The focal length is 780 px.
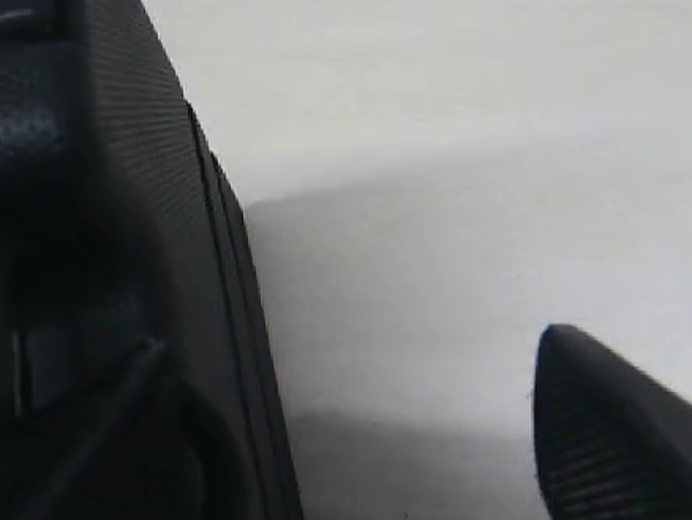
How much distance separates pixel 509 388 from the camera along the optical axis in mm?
291

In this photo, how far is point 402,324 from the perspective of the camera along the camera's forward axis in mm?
310

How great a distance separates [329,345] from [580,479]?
0.716 feet

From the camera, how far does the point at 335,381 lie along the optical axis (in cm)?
31.4

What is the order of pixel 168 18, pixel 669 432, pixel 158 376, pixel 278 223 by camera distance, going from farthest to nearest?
1. pixel 168 18
2. pixel 278 223
3. pixel 158 376
4. pixel 669 432

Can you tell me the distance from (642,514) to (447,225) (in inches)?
9.13

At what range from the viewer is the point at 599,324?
28.6 centimetres

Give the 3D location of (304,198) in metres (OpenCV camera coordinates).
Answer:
(-0.018, -0.027, 0.339)

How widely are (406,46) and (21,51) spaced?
25.3 centimetres

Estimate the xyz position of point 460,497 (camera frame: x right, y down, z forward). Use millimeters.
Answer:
(41, 85, 288)

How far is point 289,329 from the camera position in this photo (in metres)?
0.326

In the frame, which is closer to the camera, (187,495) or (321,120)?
(187,495)

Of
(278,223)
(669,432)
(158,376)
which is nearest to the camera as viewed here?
(669,432)

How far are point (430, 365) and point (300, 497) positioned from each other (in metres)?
0.071

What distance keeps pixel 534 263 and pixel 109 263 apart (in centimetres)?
20.8

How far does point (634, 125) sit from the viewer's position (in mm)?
298

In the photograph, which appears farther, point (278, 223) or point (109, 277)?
point (278, 223)

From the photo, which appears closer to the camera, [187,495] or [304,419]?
[187,495]

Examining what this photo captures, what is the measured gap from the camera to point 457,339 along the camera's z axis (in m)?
0.302

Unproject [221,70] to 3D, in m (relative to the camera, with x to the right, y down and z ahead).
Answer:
(-0.060, -0.092, 0.372)

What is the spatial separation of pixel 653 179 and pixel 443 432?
12.1cm

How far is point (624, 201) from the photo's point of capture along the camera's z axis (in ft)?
0.960

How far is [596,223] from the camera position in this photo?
294 mm
